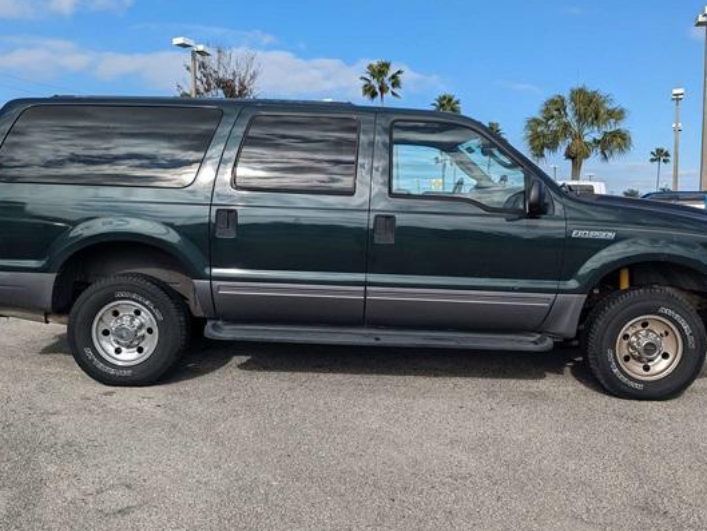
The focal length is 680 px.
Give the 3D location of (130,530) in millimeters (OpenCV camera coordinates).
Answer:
(-992, 1176, 3008)

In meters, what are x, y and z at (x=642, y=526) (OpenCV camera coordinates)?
(1.35, 1.21, 3.16)

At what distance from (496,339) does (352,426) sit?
1.30 meters

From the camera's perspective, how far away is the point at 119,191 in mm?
4879

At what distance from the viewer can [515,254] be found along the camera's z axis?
4.81 metres

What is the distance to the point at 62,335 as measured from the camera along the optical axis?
6.55m

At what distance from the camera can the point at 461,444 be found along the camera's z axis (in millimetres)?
4055

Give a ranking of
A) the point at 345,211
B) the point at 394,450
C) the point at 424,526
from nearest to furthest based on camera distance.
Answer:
the point at 424,526
the point at 394,450
the point at 345,211

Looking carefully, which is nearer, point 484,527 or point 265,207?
point 484,527

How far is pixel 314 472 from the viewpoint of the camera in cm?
362

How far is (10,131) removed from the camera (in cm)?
503

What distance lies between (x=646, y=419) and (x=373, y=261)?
2125mm

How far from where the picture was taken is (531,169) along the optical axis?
4862 millimetres

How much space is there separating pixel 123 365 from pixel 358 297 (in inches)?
71.3

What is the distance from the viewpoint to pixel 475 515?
321 centimetres

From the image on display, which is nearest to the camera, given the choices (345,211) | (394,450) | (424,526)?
(424,526)

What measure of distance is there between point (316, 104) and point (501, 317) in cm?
209

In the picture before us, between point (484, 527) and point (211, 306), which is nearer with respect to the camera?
point (484, 527)

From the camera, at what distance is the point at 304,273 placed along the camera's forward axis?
4.87 metres

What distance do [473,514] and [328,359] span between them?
2.74 m

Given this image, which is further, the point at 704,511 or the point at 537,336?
the point at 537,336

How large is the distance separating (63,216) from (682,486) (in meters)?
4.30

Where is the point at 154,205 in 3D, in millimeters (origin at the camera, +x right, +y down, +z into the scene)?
(-1419, -429, 4844)
